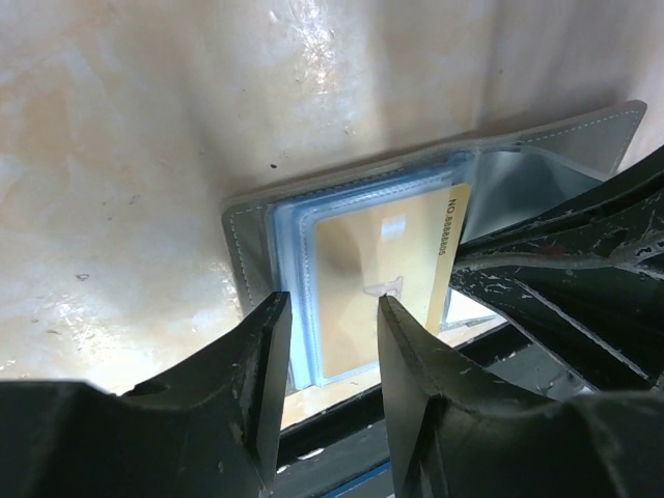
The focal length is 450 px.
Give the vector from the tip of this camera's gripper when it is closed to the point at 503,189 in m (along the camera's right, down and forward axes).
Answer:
(0.062, -0.041, 0.012)

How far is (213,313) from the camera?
0.154 metres

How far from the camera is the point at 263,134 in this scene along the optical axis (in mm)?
119

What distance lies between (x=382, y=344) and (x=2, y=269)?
10.2 centimetres

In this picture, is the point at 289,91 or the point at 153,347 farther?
the point at 153,347

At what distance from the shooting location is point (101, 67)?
95mm

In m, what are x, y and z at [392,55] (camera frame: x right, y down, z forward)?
(0.016, -0.052, 0.120)

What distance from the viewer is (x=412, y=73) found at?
0.126 metres

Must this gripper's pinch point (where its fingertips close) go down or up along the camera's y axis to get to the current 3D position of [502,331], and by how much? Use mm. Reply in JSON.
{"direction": "down", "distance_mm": 30}

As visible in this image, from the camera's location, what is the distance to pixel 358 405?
0.818ft

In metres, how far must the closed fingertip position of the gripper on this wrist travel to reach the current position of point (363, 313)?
0.024

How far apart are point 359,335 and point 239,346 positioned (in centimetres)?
8.8

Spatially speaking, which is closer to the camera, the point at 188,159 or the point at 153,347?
the point at 188,159

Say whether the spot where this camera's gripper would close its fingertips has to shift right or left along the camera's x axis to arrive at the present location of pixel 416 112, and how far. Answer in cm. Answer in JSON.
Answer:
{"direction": "right", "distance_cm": 2.6}

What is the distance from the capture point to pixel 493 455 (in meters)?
0.048

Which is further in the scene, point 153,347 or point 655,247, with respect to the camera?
point 153,347

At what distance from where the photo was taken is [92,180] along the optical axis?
109 millimetres

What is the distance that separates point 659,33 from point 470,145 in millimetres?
79

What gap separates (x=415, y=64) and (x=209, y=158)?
6.2 cm

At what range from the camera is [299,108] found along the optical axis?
0.390 ft

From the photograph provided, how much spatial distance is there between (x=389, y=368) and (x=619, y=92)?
0.139m

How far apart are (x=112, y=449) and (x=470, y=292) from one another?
0.153 m

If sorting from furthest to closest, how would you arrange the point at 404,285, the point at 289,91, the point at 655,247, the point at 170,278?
the point at 404,285 > the point at 170,278 > the point at 289,91 > the point at 655,247

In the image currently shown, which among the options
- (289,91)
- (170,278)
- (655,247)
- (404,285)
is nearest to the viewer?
(655,247)

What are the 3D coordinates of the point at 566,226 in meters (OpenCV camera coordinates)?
(0.068, -0.007, 0.130)

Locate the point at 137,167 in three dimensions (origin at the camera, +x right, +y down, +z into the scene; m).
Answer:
(-0.049, -0.020, 0.112)

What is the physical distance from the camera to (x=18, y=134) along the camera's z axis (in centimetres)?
9.6
